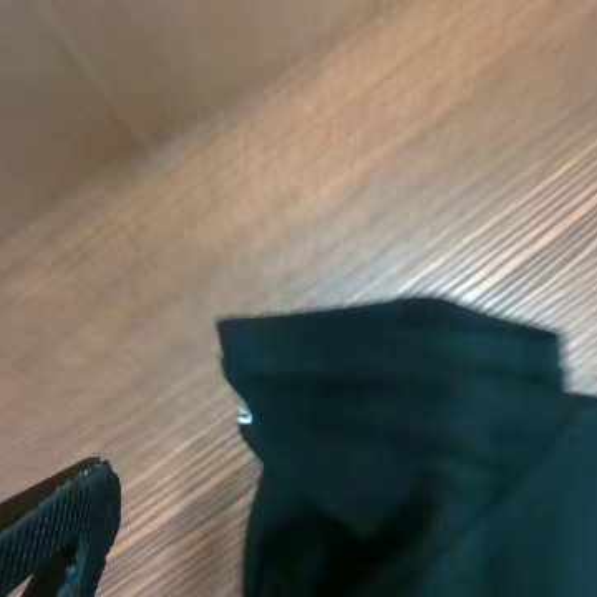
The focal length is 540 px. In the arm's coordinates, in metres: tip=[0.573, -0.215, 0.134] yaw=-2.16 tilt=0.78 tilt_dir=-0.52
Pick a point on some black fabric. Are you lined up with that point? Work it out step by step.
Black fabric: at (445, 466)
Going straight down, the gripper lands at: (389, 483)
Error right in the picture ≈ 0.023 m
Error up in the picture ≈ 0.007 m
Picture right, in the arm's axes = (cos(yaw), sin(yaw)) = (cos(-2.16), sin(-2.16)) = (-0.556, -0.831)
Picture up, in the arm's axes = (-sin(yaw), cos(yaw)) = (0.831, -0.556)
Move = error right × picture right + error up × picture up = 0.023 × (-0.556, -0.831) + 0.007 × (0.831, -0.556) = (-0.007, -0.023) m
Goal = tip + move = (0.573, -0.215) + (-0.007, -0.023) = (0.566, -0.238) m
Length of the move = √((-0.007)² + (-0.023)²) = 0.024 m
Lined up (within 0.02 m)? 0.024 ≥ 0.02, so no
